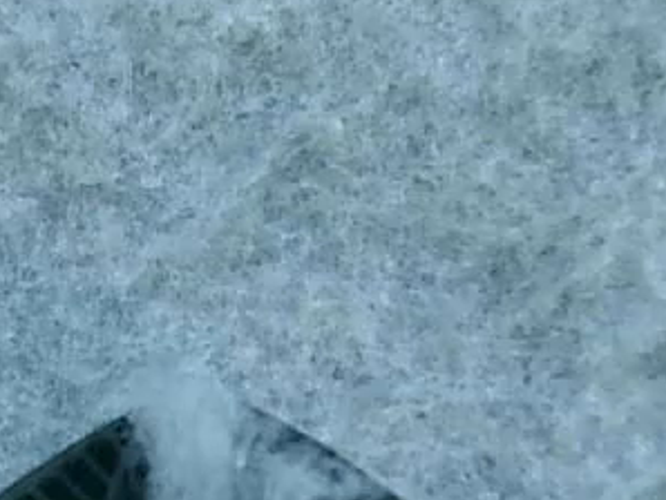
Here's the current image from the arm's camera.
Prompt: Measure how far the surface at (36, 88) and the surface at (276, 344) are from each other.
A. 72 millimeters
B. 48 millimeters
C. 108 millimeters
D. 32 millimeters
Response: B. 48 millimeters

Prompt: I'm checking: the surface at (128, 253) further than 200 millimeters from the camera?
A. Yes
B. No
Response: B. No

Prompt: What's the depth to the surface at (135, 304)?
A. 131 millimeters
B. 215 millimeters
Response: A. 131 millimeters

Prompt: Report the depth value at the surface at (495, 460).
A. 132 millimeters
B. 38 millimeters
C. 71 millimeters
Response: A. 132 millimeters

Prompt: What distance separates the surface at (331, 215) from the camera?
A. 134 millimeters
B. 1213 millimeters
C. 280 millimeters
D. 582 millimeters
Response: A. 134 millimeters

